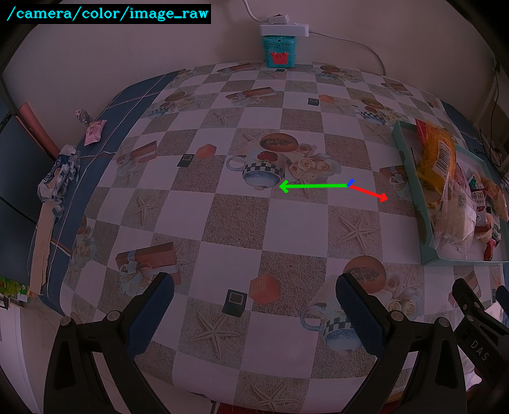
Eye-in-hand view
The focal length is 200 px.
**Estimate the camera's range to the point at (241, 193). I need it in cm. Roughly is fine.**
23 centimetres

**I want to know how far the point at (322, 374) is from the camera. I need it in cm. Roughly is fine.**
13 centimetres

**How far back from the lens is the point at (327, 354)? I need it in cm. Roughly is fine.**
14 centimetres

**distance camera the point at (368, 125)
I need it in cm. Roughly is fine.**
27 centimetres

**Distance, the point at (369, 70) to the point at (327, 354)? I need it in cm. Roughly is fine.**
65 centimetres

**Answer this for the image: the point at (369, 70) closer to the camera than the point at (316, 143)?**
no

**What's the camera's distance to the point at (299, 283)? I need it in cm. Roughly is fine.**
18 centimetres

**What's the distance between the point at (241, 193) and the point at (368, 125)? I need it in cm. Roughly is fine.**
25 centimetres

